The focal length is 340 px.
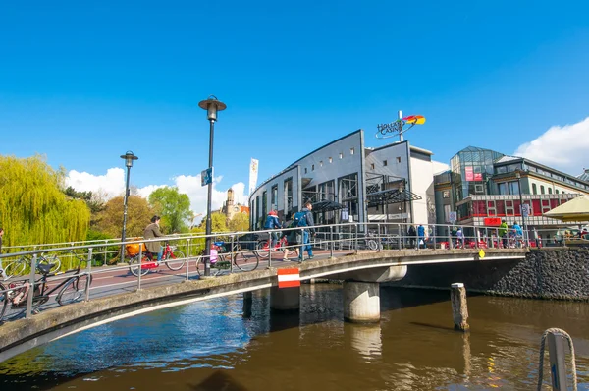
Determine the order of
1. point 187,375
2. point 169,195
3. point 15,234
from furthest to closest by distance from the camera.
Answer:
point 169,195 → point 15,234 → point 187,375

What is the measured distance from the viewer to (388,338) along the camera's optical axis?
11.4 metres

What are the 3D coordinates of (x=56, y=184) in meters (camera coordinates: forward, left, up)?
(20.88, 14.56, 0.69)

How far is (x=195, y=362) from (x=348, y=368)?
4.05 meters

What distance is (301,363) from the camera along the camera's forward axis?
9.07 meters

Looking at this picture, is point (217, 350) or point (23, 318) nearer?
point (23, 318)

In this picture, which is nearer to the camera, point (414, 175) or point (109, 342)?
point (109, 342)

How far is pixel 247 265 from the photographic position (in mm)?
10172

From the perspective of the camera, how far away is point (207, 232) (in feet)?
29.2

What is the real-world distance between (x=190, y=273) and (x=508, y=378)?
8411mm

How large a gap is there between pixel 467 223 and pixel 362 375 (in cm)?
3378

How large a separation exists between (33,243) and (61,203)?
262 centimetres

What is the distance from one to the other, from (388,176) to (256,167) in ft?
92.1

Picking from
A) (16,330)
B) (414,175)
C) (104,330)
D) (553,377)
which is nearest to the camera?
(553,377)

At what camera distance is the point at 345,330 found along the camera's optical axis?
12438 mm

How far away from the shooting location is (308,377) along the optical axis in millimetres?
8141

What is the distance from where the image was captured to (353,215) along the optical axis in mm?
35469

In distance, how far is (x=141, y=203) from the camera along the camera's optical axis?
50.4 metres

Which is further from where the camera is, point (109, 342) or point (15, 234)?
point (15, 234)

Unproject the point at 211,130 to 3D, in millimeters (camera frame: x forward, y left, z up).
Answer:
(9195, 2235, 1759)

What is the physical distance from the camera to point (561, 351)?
3.83 meters

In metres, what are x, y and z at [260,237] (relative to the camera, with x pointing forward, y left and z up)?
(15.46, 1.53, -1.89)

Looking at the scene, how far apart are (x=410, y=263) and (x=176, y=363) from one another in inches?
367
